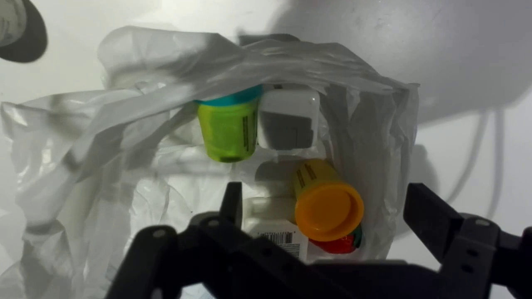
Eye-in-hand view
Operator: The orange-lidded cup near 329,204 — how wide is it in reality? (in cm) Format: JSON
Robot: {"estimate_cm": 4.6}
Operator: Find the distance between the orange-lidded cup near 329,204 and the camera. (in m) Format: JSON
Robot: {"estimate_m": 0.220}
